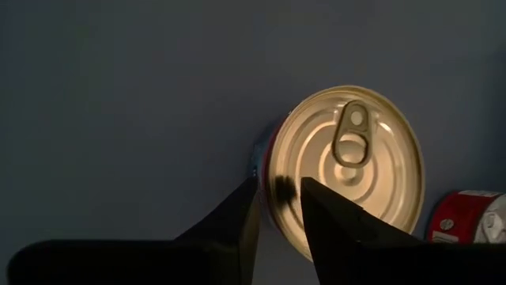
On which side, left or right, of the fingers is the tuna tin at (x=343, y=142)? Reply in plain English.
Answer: With respect to the fingers, the tuna tin at (x=343, y=142) is located on the right.
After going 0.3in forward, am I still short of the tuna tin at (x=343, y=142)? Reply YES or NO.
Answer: YES
